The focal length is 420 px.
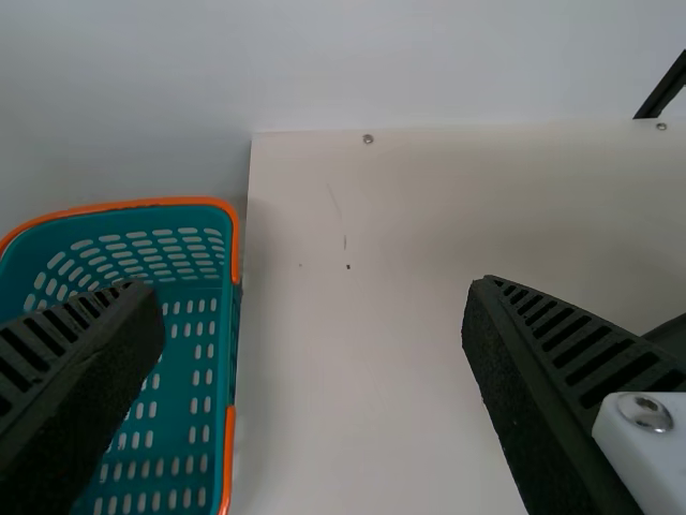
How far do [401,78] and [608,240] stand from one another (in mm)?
332

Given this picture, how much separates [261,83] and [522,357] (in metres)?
0.53

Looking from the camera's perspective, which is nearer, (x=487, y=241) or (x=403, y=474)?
(x=403, y=474)

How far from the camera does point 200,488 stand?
0.49 metres

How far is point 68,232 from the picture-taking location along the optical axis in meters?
0.50

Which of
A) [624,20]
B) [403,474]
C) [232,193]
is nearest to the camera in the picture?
[403,474]

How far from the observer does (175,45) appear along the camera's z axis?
483mm

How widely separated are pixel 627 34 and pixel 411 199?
325mm

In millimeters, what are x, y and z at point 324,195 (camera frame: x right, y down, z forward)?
(-25, -73, 553)

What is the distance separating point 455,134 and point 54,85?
533 mm

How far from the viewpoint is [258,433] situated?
413mm

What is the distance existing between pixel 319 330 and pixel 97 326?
0.38 metres

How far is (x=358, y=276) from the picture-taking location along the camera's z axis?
0.50m

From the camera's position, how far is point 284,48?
0.49m

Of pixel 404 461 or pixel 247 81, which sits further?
pixel 247 81

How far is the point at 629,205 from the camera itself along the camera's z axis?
1.783 ft

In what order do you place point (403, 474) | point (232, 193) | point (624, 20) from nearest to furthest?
point (403, 474)
point (624, 20)
point (232, 193)

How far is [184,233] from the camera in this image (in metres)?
0.54

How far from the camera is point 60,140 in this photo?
1.946 ft

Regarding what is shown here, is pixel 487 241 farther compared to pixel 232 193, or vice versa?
pixel 232 193

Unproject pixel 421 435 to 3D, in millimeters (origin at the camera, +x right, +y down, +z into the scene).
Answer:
(78, 182, 412)

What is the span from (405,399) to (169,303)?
1.267 ft

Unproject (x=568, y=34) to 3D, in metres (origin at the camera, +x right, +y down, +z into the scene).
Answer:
(0.272, -0.260, 0.499)
